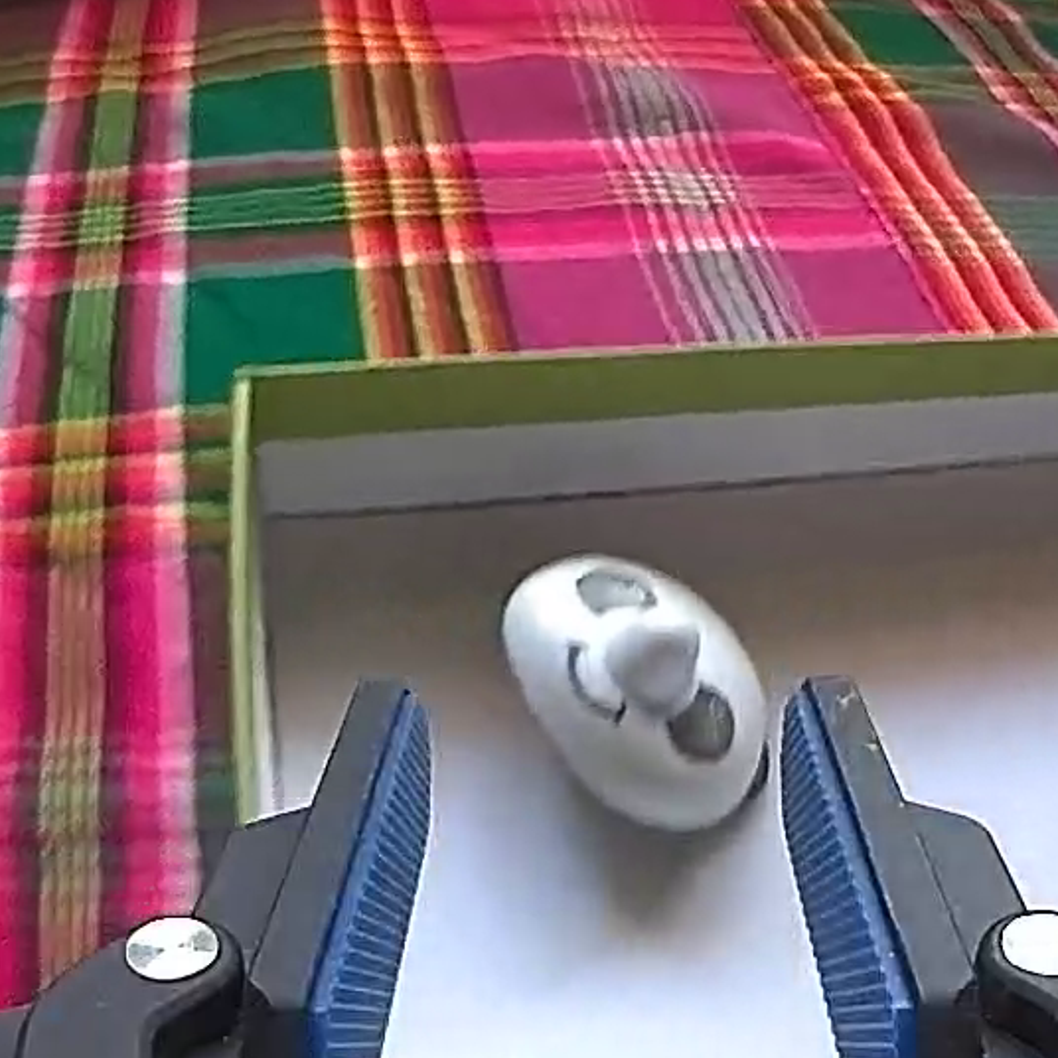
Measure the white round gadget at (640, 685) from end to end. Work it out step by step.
Physical size: about 4.6 cm
Edge pixels: (557, 561), (727, 815)
Size in the image = sqrt((727 - 557)^2 + (815 - 561)^2) = 306 px
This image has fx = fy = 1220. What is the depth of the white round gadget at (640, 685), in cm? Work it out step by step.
Distance from the camera = focal length * physical size / size in the image = 1220 * 4.6 / 306 = 18.3 cm
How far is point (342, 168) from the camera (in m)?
0.275
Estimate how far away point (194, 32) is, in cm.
31.3
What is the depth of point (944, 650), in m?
0.205
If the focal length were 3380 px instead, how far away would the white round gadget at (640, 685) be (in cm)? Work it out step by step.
Distance from the camera = focal length * physical size / size in the image = 3380 * 4.6 / 306 = 50.8 cm
